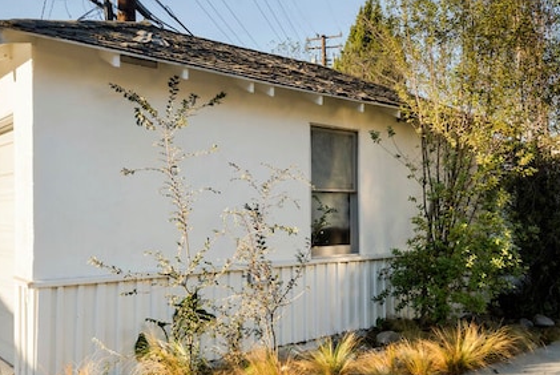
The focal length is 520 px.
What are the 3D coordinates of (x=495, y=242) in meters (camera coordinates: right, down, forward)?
(2.61, 0.67, 6.29)

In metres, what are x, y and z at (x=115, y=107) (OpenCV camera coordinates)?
(-1.61, -0.78, 5.15)

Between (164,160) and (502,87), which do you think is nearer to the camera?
(164,160)

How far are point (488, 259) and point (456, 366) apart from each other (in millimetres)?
1479

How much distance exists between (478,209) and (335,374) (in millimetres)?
3665

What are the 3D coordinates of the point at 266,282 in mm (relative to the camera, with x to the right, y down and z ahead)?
(-122, 877, 4752)

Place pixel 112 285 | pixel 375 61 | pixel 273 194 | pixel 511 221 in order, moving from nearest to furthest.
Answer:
pixel 112 285, pixel 273 194, pixel 511 221, pixel 375 61

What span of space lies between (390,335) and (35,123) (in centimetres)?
470

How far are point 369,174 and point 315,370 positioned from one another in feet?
10.8

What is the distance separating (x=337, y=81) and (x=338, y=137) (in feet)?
3.04

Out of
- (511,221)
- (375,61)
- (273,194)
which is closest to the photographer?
(273,194)

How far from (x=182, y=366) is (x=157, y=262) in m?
1.32

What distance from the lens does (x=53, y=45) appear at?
478cm

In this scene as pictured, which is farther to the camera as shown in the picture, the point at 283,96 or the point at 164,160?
the point at 283,96

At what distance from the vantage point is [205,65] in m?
5.41

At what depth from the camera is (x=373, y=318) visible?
7.20 meters

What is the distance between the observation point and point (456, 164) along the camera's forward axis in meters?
7.01

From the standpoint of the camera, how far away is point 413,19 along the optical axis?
23.4ft

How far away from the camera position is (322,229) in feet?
22.5

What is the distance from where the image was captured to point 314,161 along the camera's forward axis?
686cm

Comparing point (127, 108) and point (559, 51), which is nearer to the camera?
point (127, 108)

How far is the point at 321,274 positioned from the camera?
6.60 metres

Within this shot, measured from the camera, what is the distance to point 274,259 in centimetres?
618
